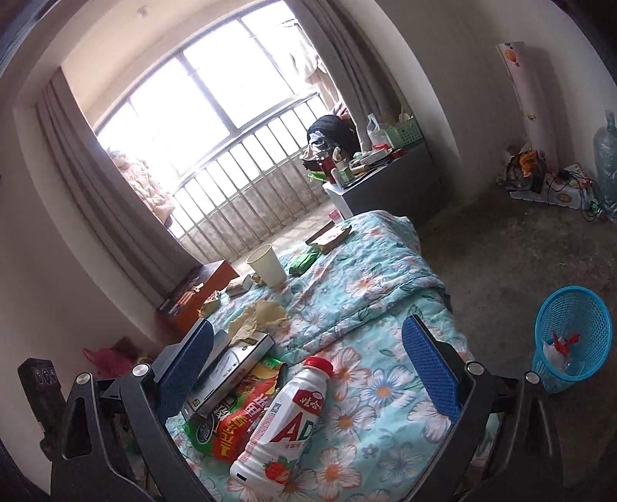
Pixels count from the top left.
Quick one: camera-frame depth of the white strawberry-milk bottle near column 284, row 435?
20.7 cm

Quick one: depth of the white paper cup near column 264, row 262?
53.4 cm

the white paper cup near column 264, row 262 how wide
5.8 cm

